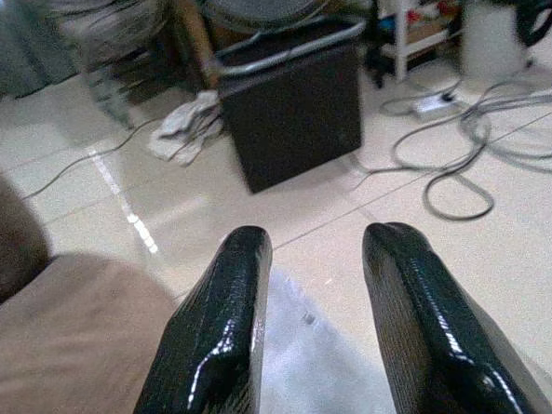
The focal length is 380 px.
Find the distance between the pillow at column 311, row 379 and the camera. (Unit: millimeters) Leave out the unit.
301
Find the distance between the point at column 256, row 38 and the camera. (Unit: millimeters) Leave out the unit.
1008
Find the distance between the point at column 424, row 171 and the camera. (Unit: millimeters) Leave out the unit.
964
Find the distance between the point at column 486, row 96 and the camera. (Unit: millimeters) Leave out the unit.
1158
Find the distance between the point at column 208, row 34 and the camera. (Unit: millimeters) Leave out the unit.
1063
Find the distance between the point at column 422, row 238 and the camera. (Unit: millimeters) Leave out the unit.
82
